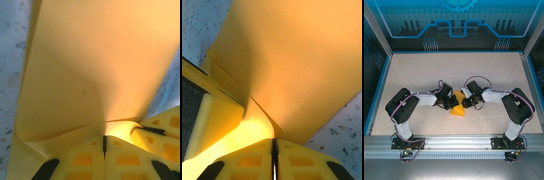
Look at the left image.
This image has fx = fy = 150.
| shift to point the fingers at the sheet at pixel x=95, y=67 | Left by 0.4 cm, then up by 5.2 cm. |
